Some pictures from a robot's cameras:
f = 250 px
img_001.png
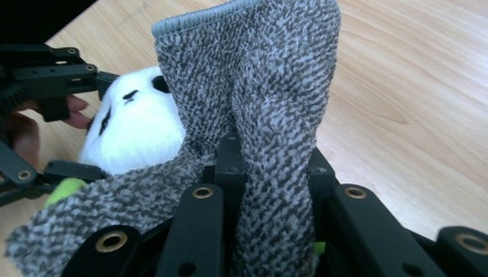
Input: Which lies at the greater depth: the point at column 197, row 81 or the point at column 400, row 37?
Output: As for the point at column 197, row 81 and the point at column 400, row 37, the farther away is the point at column 400, row 37.
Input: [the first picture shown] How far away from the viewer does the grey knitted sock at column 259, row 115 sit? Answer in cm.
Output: The z-distance from the camera to the grey knitted sock at column 259, row 115 is 8.1 cm.
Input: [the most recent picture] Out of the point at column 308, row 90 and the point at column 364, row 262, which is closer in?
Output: Of the point at column 308, row 90 and the point at column 364, row 262, nearest the camera position is the point at column 364, row 262.
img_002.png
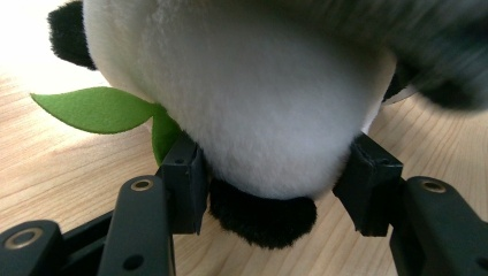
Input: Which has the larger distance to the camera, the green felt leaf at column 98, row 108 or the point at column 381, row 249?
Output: Between the green felt leaf at column 98, row 108 and the point at column 381, row 249, the more distant from the lens is the point at column 381, row 249.
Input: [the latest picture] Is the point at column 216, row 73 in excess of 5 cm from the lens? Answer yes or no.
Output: yes
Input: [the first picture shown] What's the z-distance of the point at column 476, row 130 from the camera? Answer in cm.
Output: The estimated depth of the point at column 476, row 130 from the camera is 19.2 cm.
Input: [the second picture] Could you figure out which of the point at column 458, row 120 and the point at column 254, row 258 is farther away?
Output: Comparing the point at column 458, row 120 with the point at column 254, row 258, the object at greater depth is the point at column 458, row 120.
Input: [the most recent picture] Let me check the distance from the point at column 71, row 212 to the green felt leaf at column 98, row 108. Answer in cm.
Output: Between the point at column 71, row 212 and the green felt leaf at column 98, row 108, the distance is 5.7 cm.
